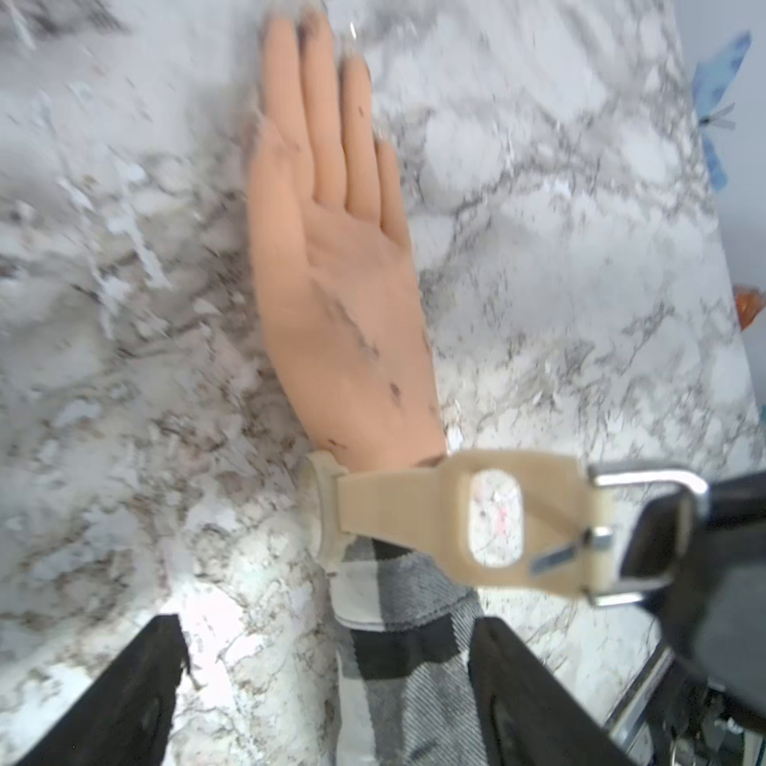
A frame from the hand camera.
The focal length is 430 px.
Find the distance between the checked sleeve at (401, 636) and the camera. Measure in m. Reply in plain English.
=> The distance between the lens and the checked sleeve at (401, 636) is 0.133 m.
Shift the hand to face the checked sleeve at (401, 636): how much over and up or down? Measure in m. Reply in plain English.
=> Aligning the claw with the checked sleeve at (401, 636) in the gripper's own frame takes 0.025 m right and 0.036 m down.
